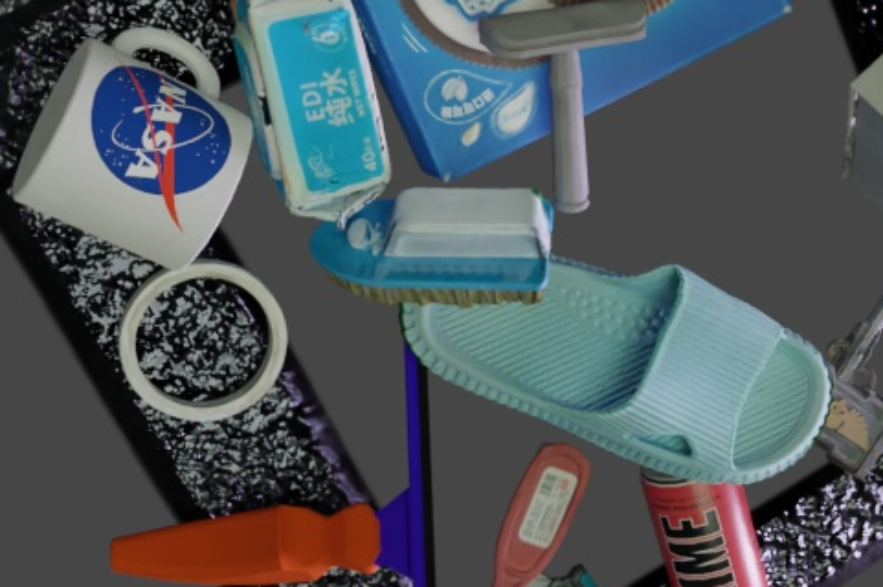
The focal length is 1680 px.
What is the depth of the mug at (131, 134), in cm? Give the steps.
Edge pixels: (185, 40), (101, 240)
True span parallel to the image plane ~ 11.3 cm
Apparent span = sqrt((185 - 101)**2 + (240 - 40)**2) = 217 px
Distance from the camera = focal length * true span / apparent span = 1680 * 11.3 / 217 = 87.5 cm
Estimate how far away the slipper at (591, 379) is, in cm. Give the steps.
Edge pixels: (406, 305), (780, 472)
True span parallel to the image plane ~ 24.3 cm
Apparent span = sqrt((780 - 406)**2 + (472 - 305)**2) = 410 px
Distance from the camera = focal length * true span / apparent span = 1680 * 24.3 / 410 = 99.6 cm
